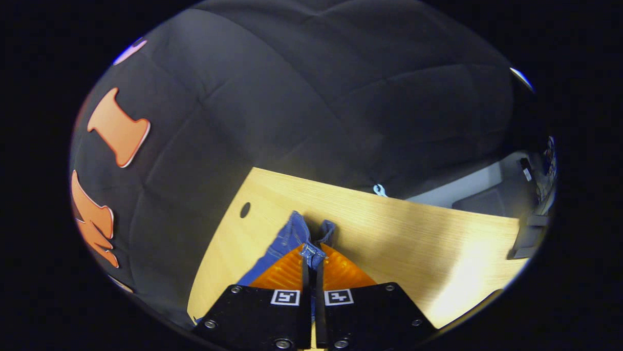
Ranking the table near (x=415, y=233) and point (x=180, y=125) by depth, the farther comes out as point (x=180, y=125).
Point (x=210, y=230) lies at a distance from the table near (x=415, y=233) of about 59.9 centimeters.
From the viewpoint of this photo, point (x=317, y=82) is 36.4 centimeters away.
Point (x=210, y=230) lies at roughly 47.2 centimeters from the camera.
